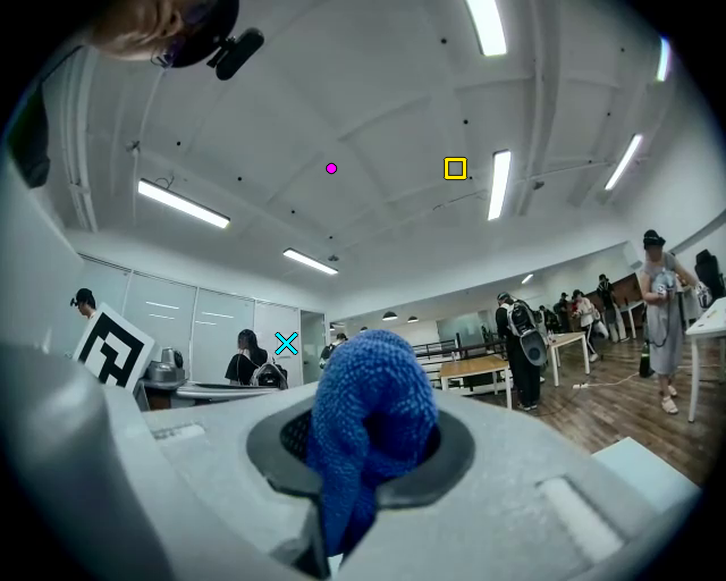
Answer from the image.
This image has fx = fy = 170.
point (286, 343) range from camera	3.26 m.
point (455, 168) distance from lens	2.11 m.
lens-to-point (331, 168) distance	2.11 m.
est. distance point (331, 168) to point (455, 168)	1.88 m.
